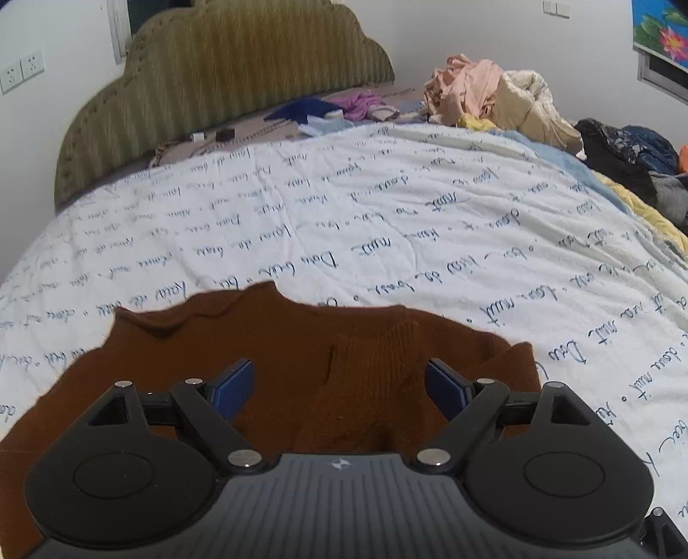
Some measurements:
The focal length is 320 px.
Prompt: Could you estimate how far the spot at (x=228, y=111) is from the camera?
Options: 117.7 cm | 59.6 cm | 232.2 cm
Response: 117.7 cm

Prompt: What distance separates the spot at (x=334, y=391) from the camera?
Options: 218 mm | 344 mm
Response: 218 mm

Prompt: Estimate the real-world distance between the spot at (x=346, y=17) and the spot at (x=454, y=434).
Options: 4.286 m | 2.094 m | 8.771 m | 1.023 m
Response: 2.094 m

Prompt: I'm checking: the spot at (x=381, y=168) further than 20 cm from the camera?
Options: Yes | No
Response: Yes

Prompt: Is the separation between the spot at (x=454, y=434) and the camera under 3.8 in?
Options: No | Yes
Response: Yes

